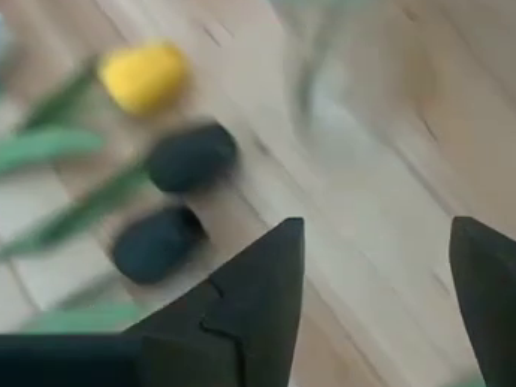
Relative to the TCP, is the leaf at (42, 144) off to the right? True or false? false
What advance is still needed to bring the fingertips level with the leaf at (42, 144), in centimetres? 15.2 centimetres
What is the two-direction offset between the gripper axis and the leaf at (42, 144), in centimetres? 16.9 centimetres left, then 3.3 centimetres down
